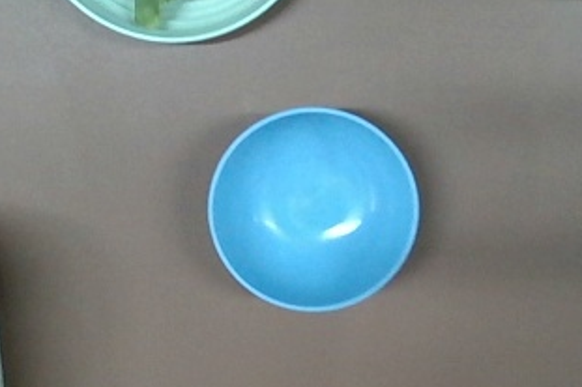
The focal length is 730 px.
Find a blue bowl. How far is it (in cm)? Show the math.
Pixel: (313, 199)
Endpoints: (208, 210), (418, 210)
Size in the image = 418 - 208 = 210 px
Actual size ≈ 13.6 cm
Distance from the camera = focal length × actual size / size in the image = 730 × 13.6 / 210 = 47.3 cm
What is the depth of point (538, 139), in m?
0.493
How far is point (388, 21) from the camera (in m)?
0.481
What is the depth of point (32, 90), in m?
0.517
